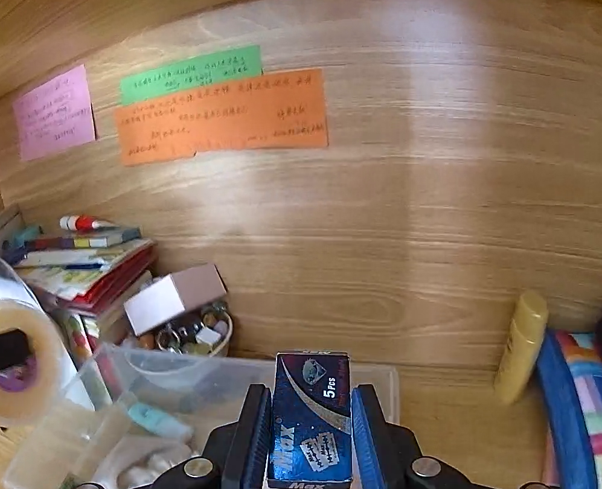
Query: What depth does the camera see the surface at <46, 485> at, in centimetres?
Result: 18.7 cm
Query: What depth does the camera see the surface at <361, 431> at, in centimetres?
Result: 8.8 cm
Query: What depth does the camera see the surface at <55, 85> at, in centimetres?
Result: 32.3 cm
